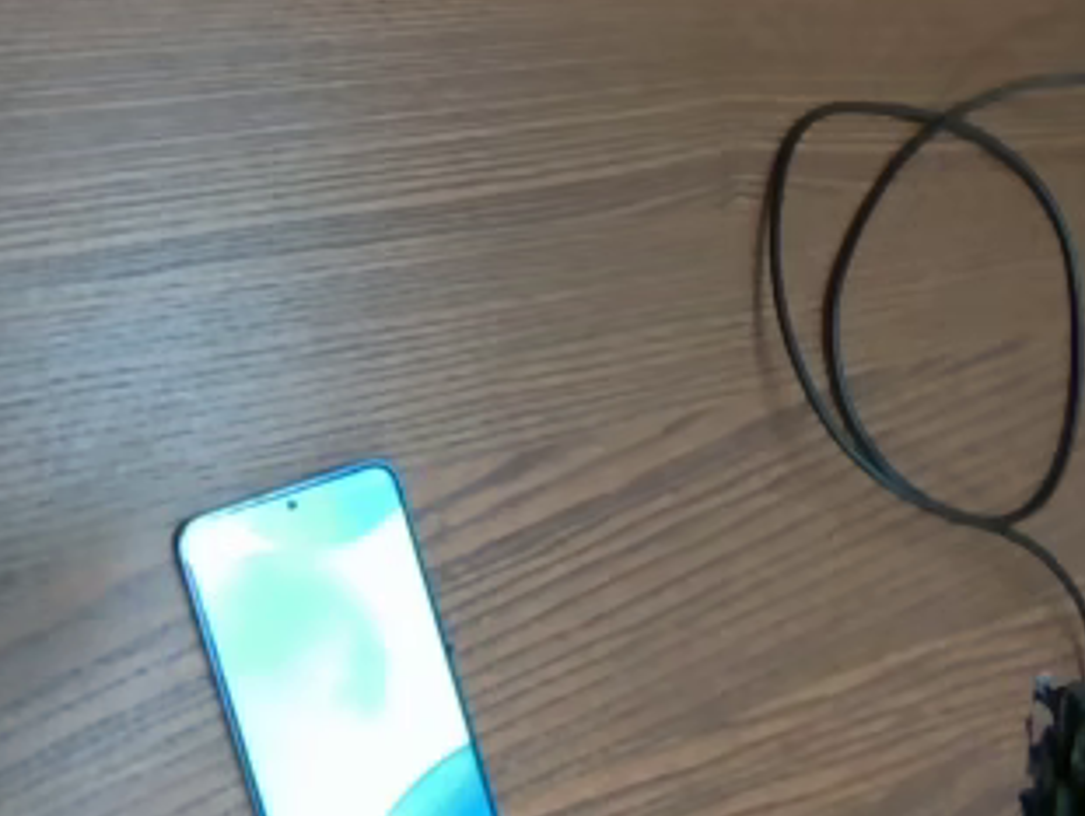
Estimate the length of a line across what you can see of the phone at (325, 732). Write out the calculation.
Physical size: about 7.4 cm
Endpoints: (243, 757), (460, 691)
Size in the image = sqrt((460 - 243)^2 + (757 - 691)^2) = 227 px
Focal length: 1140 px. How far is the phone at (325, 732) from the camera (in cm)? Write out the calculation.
Distance = focal length * physical size / size in the image = 1140 * 7.4 / 227 = 37.2 cm
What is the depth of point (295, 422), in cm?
38.1
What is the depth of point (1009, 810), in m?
0.51
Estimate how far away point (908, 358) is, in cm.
50.8
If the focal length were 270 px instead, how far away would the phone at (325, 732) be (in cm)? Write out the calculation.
Distance = focal length * physical size / size in the image = 270 * 7.4 / 227 = 8.8 cm
